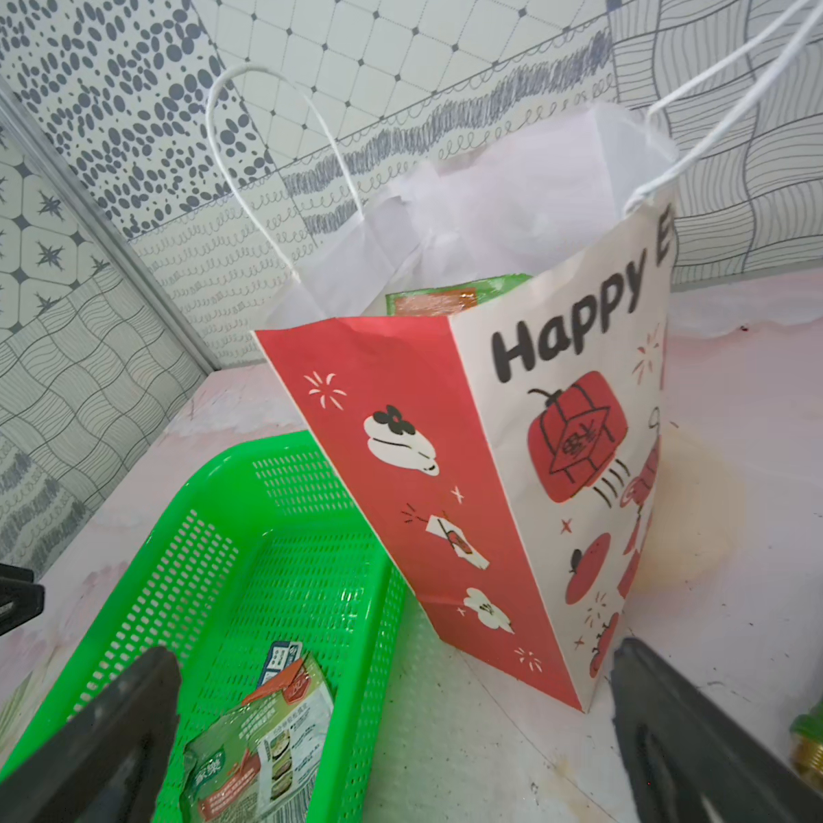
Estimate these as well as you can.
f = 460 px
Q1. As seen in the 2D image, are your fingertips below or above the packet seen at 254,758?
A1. In the 2D image, the fingertips are above the packet seen at 254,758.

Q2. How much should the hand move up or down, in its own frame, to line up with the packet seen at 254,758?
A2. Go 282 millimetres down.

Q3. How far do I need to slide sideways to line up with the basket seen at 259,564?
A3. 139 millimetres left, roughly.

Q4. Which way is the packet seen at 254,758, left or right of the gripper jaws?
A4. Left.

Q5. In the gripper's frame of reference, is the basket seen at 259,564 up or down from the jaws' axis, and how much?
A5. Move 272 millimetres down.

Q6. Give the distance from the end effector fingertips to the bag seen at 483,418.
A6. It's 85 millimetres.

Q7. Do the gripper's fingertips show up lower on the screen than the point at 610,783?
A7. No.

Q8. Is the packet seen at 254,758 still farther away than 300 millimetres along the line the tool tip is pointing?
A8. no

